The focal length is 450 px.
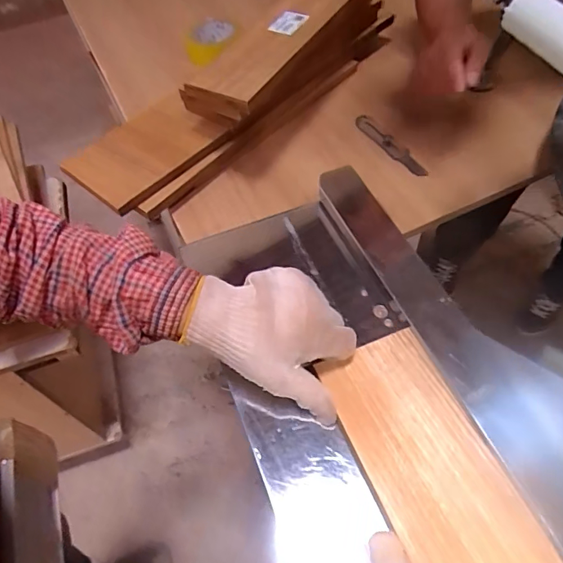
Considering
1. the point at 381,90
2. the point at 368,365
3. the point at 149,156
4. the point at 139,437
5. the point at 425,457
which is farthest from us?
the point at 139,437

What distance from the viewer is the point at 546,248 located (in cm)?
155.7

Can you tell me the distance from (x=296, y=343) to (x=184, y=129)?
430 millimetres

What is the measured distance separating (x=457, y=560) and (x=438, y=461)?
0.221 ft

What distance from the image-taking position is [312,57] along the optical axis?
726mm

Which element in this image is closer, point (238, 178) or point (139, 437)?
point (238, 178)

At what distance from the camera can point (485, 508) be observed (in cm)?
34.0

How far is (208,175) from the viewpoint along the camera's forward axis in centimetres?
65.8

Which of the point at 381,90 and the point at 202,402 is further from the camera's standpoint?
the point at 202,402

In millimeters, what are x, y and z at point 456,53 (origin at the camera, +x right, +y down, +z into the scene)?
(218, -285, 560)

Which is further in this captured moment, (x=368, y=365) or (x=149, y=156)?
(x=149, y=156)

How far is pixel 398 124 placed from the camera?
0.784 meters

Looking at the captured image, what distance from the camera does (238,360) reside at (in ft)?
1.233

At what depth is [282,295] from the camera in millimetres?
382

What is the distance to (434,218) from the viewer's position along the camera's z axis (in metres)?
0.613

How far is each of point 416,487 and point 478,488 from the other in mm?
47

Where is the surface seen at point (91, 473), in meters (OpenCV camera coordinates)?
(-0.503, 0.507, 1.188)

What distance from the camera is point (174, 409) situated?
129.2cm

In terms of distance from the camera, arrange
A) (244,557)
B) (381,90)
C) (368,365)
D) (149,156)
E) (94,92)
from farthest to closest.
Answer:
(94,92) → (244,557) → (381,90) → (149,156) → (368,365)

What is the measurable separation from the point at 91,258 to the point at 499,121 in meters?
0.682

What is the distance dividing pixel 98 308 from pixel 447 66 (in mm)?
515

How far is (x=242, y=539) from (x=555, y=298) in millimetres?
1107

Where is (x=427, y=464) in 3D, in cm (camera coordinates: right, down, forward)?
(11.7, 14.7, 36.0)
